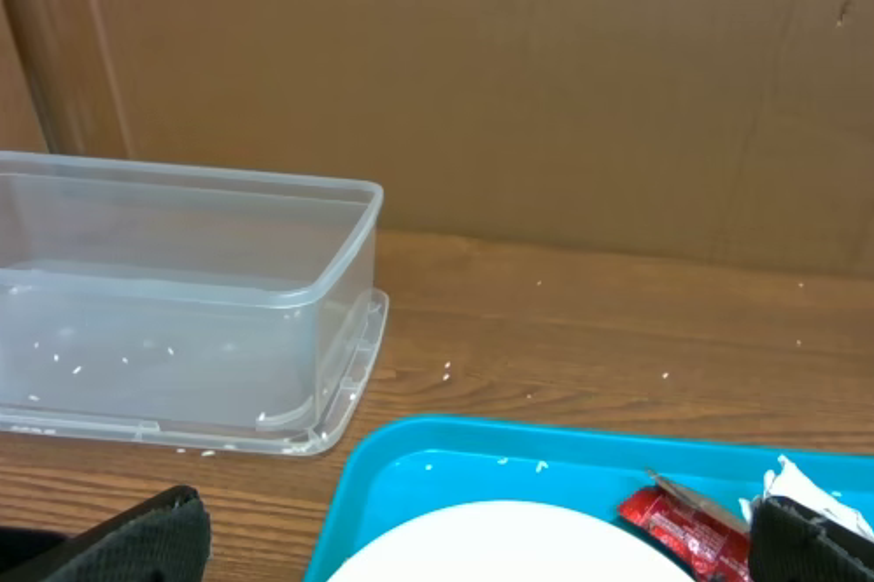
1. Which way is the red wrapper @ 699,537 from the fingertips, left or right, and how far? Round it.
0.11 meters to the right.
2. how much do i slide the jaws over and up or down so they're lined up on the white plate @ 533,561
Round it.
0.02 meters to the right / 0.14 meters down.
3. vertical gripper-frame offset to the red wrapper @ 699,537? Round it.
0.14 meters down.
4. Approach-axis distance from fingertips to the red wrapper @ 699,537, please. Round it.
About 0.13 meters.
